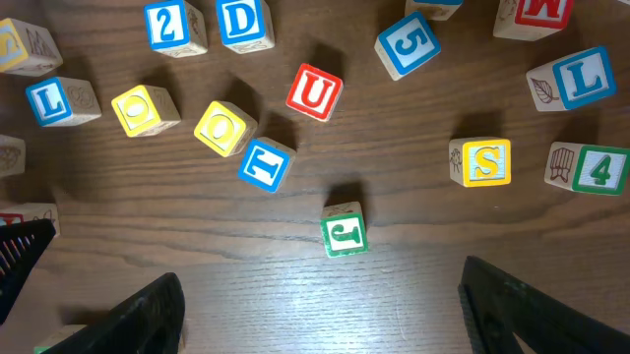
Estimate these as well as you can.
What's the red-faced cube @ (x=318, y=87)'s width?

Probably around 3.1 cm.

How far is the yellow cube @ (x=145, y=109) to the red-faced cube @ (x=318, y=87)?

12.5 cm

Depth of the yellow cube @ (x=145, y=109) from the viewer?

22.8 cm.

